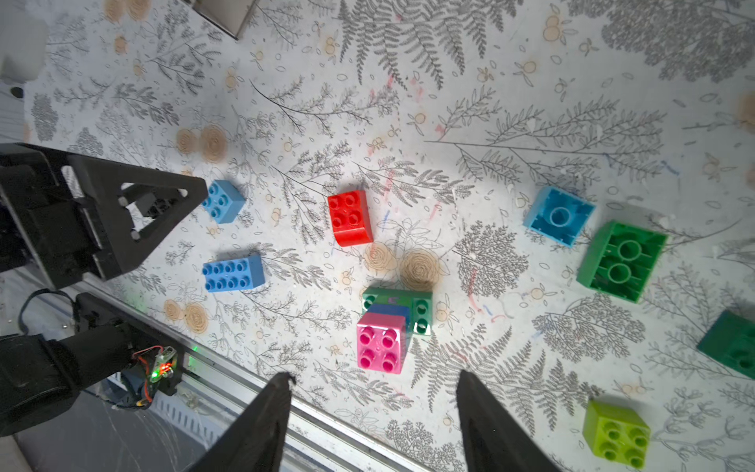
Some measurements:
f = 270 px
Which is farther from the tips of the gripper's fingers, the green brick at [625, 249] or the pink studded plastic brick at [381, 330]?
green brick
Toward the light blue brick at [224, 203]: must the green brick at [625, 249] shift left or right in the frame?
left
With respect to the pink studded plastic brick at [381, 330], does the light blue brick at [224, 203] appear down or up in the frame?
up
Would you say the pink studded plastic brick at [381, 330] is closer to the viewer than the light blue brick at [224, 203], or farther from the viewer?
closer
